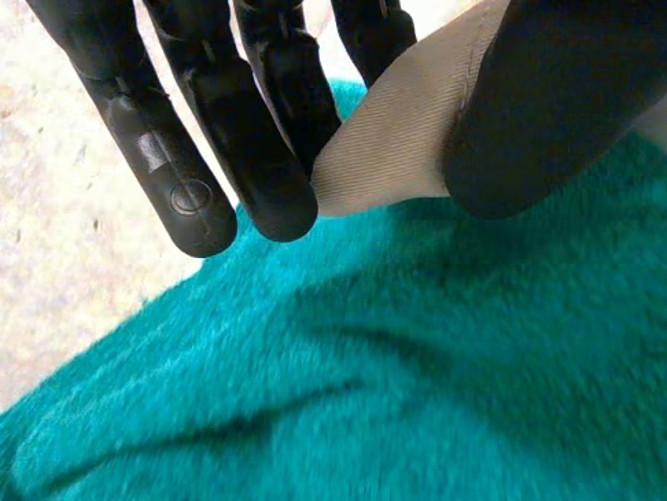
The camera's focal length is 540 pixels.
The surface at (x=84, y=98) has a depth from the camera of 50.8 cm.
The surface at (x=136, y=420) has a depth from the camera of 18.4 cm.
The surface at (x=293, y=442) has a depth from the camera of 16.3 cm.
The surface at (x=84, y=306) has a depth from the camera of 53.1 cm.
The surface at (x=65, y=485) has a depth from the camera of 20.0 cm.
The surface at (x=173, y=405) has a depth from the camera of 17.7 cm.
